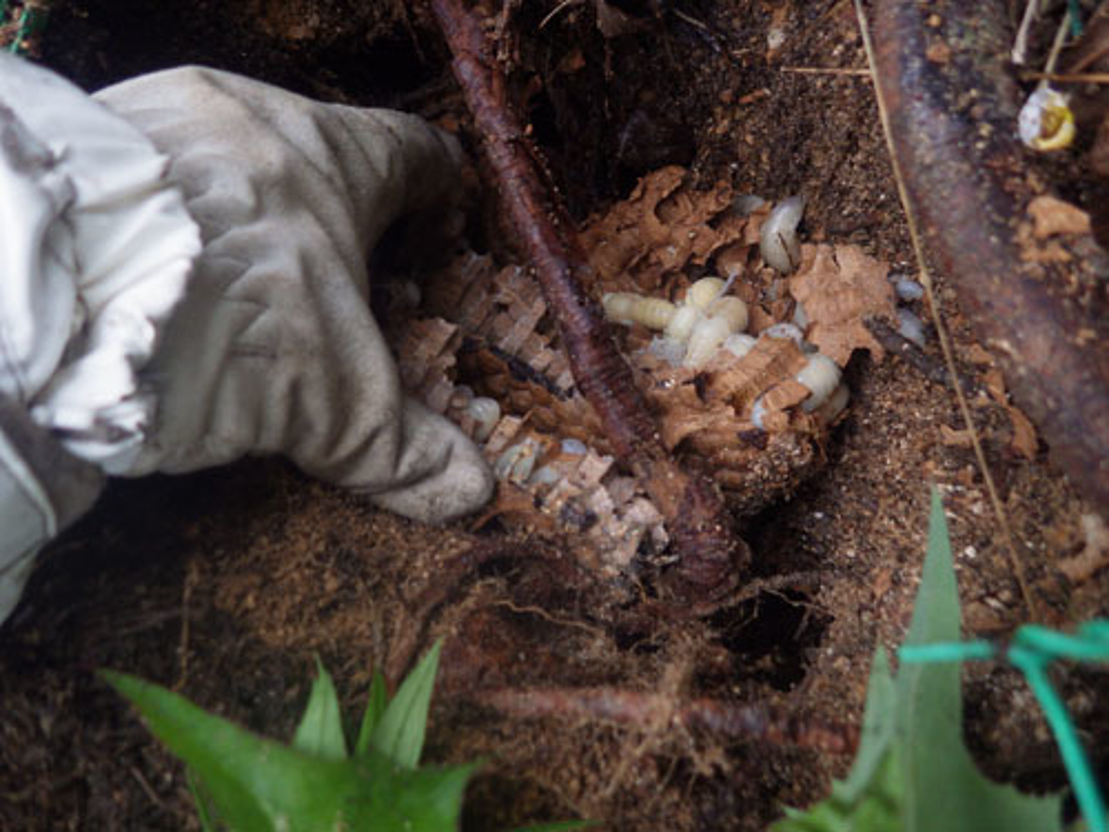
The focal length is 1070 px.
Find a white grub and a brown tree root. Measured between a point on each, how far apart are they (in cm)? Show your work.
White grub: at (781, 236), depth ≈ 34.4 cm
Brown tree root: at (670, 715), depth ≈ 24.2 cm
Offset across the image ≈ 13.4 cm
Depth offset = 34.4 − 24.2 = 10.2 cm
Total distance = √(offset across the image² + depth offset²) = √(13.4² + 10.2²) = 16.8 cm
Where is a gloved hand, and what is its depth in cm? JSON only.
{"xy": [296, 291], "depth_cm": 25.1}
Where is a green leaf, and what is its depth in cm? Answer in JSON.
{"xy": [409, 713], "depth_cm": 22.9}
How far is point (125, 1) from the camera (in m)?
0.325
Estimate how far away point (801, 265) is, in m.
0.343
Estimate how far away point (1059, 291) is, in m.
0.238
